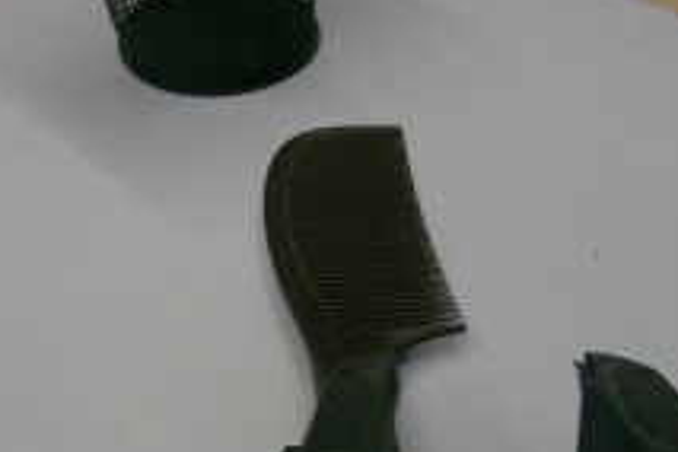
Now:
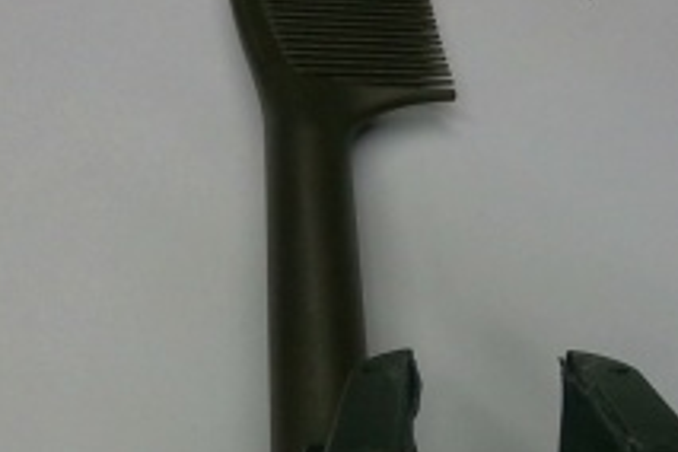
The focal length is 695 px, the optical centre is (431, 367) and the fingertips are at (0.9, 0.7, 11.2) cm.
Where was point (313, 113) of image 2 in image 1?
[354, 351]
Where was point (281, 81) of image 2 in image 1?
[323, 333]
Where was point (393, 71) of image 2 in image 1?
[412, 313]
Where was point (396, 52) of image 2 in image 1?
[411, 297]
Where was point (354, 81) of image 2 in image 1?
[383, 325]
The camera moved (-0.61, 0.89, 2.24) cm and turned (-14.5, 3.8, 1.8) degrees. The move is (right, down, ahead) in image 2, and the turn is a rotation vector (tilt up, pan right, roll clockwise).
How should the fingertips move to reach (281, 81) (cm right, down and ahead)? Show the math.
Same point in image 1: (323, 333)
Lens distortion: small
Corrected for the turn = (323, 333) rotated by (14.5, -3.8, -1.8) degrees = (265, 153)
Shift in y = 153 - 81 = 72 px
Pixels from centre = 153 - 367 = -214 px
Depth = (focal length × move down - pixels from centre × move ahead) / shift = (695 × 0.89 - (-214) × 2.24) / 72 = (618.55 - (-479.36)) / 72 = 1097.91 / 72 = 15.2 cm
Right of the camera = (x - centre x) × depth / focal length = (281 - 431) × 15.2 / 695 = -3.3 cm
Down from the camera = (y - centre y) × depth / focal length = (81 - 367) × 15.2 / 695 = -6.3 cm
From the fingertips = (right, down, depth) - fingertips = (-3.3, -6.3, 15.2) - (0.9, 0.7, 11.2) = (-4.2, -7.0, 4.0) cm
Between the fingers? no
